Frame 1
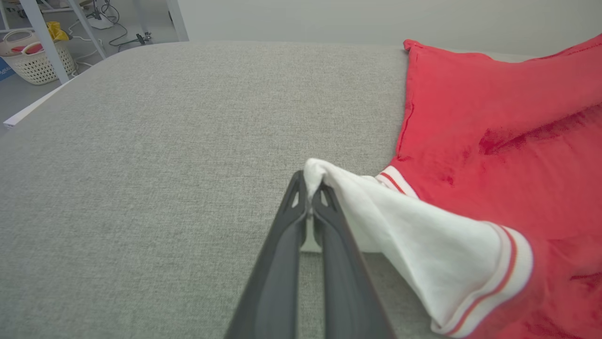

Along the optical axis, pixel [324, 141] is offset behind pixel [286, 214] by 11.9 centimetres.
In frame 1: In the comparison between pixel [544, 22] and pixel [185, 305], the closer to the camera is pixel [185, 305].
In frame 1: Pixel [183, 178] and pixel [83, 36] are 184.5 centimetres apart.
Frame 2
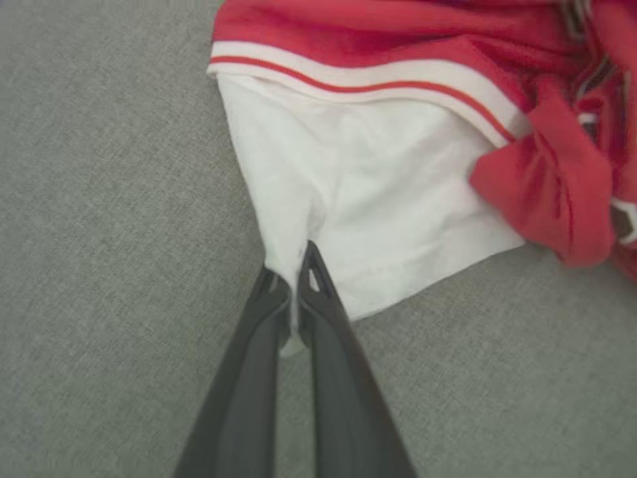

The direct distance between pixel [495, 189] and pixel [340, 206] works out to 5.9 centimetres.
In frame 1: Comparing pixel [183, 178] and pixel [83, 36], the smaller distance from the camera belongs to pixel [183, 178].
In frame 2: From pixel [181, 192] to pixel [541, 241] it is 14.5 centimetres.
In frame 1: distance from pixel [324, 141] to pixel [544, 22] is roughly 71.5 centimetres
